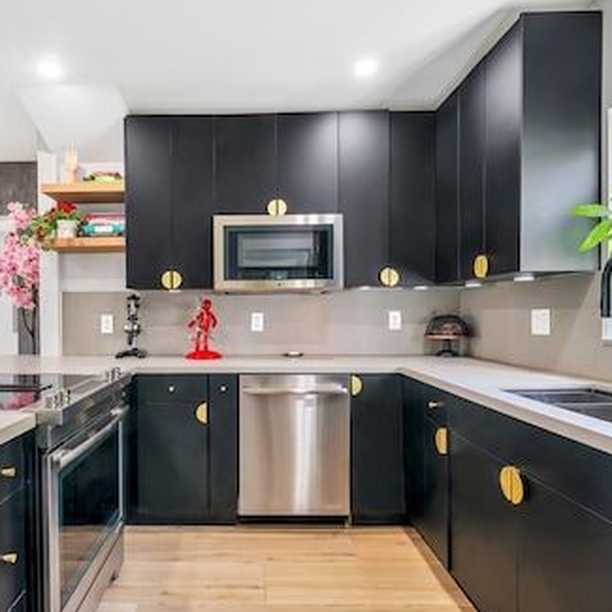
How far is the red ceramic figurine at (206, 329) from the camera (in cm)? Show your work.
Edge pixels: (203, 299), (203, 360)
Physical size ≈ 37.1 cm
Size in pixels = 360 - 299 = 61 px
Focal length ≈ 470 px
Distance = focal length × physical size / size in pixels = 470 × 37.1 / 61 = 285.9 cm
